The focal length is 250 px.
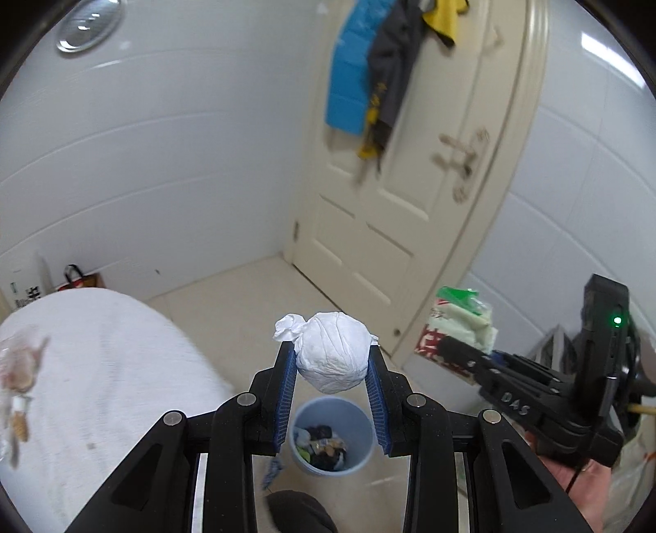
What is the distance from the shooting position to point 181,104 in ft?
2.151

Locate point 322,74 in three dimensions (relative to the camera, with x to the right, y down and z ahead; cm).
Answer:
(-1.4, -82.8, 80.4)

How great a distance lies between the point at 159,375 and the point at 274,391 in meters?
0.211

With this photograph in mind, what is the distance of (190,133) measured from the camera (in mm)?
742

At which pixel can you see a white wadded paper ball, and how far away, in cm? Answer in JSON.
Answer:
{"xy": [332, 355], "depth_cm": 10.5}

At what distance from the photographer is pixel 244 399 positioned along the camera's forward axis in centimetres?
6.9

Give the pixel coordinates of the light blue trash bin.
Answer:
(333,441)

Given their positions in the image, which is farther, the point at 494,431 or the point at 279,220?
the point at 279,220

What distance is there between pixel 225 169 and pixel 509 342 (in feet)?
4.207

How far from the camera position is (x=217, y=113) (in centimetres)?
74.5

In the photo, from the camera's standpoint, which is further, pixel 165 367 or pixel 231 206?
pixel 231 206

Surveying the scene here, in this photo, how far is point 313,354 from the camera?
0.108 meters

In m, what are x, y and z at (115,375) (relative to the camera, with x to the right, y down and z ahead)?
(-0.226, 0.105, 0.190)

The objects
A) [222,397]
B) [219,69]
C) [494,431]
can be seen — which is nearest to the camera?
[494,431]

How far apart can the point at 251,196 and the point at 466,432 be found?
1.112 metres

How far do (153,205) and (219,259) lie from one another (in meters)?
0.418

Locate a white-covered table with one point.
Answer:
[103,361]

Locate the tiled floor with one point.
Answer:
[246, 304]

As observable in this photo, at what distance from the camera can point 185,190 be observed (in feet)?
2.862

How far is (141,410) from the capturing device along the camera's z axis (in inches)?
6.78

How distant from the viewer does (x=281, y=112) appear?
0.852m
